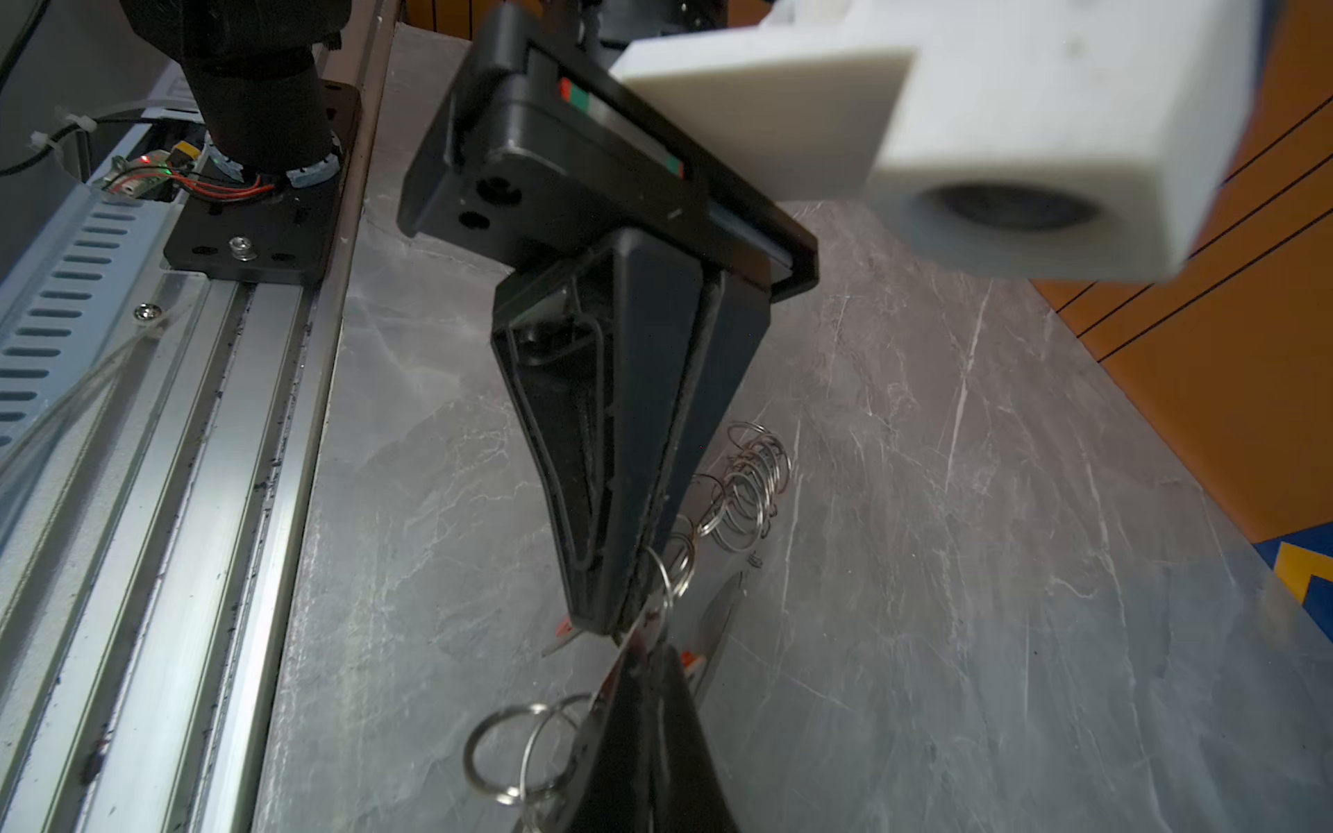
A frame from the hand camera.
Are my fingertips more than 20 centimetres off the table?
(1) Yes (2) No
2
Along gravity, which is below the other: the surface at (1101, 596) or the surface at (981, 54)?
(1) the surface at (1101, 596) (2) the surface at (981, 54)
1
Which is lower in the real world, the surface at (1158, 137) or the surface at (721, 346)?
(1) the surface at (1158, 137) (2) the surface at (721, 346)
2
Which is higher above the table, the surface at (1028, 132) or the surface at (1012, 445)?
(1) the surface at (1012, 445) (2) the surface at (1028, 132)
2
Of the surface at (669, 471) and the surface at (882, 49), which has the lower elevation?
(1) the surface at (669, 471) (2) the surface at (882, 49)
1
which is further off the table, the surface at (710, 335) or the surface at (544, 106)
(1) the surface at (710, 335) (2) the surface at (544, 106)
2
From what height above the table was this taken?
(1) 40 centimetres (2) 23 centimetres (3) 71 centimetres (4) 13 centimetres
2
